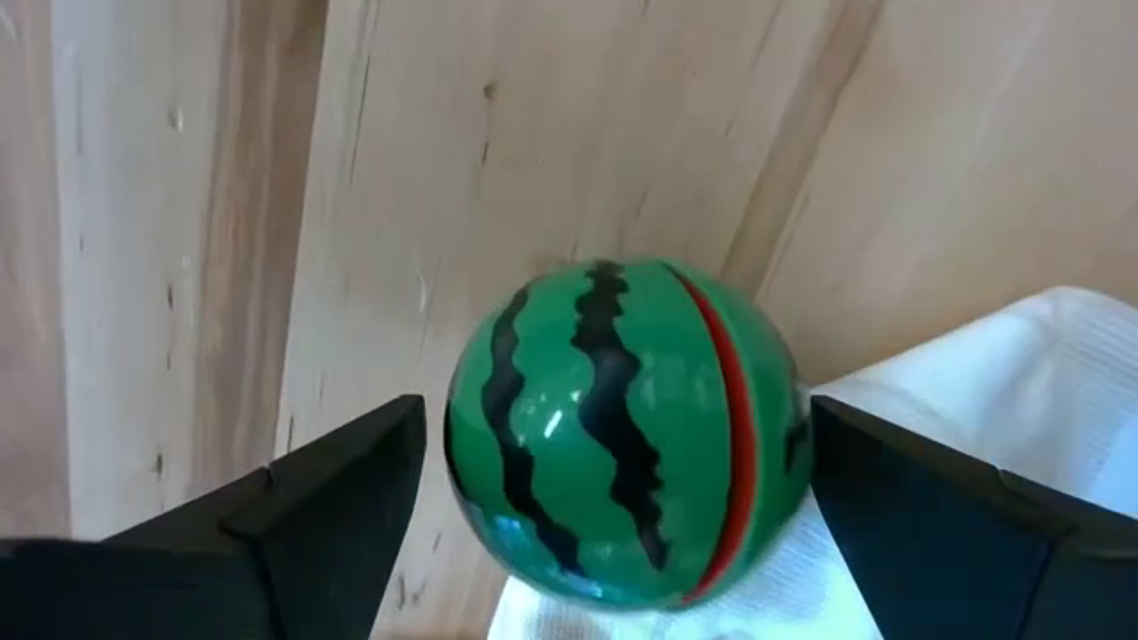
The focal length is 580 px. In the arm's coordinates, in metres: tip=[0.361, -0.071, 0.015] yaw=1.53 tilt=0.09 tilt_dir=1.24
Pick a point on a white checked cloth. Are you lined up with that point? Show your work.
White checked cloth: at (1007, 363)
Going straight down, the gripper lands at: (626, 425)
Gap right in the picture ≈ 0.085 m
Gap up in the picture ≈ 0.004 m
Picture right, in the arm's axes = (cos(yaw), sin(yaw)) = (cos(1.53), sin(1.53)) = (0.041, 0.999)
Picture up, in the arm's axes = (-sin(yaw), cos(yaw)) = (-0.999, 0.041)
Move = gap right × picture right + gap up × picture up = 0.085 × (0.041, 0.999) + 0.004 × (-0.999, 0.041) = (-0.001, 0.085) m
Goal = tip + move = (0.361, -0.071) + (-0.001, 0.085) = (0.360, 0.014) m
Length of the move = √((-0.001)² + 0.085²) = 0.085 m
Lined up (within 0.02 m)? 0.085 ≥ 0.02, so no
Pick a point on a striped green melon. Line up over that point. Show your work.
Striped green melon: at (623, 436)
Going straight down, the gripper lands at: (626, 425)
Gap right in the picture ≈ -0.006 m
Gap up in the picture ≈ 0.015 m
Picture right, in the arm's axes = (cos(yaw), sin(yaw)) = (cos(1.53), sin(1.53)) = (0.041, 0.999)
Picture up, in the arm's axes = (-sin(yaw), cos(yaw)) = (-0.999, 0.041)
Move = gap right × picture right + gap up × picture up = -0.006 × (0.041, 0.999) + 0.015 × (-0.999, 0.041) = (-0.015, -0.005) m
Goal = tip + move = (0.361, -0.071) + (-0.015, -0.005) = (0.346, -0.076) m
Length of the move = √((-0.015)² + (-0.005)²) = 0.016 m
Lined up already (within 0.02 m)? 0.016 < 0.02, so yes
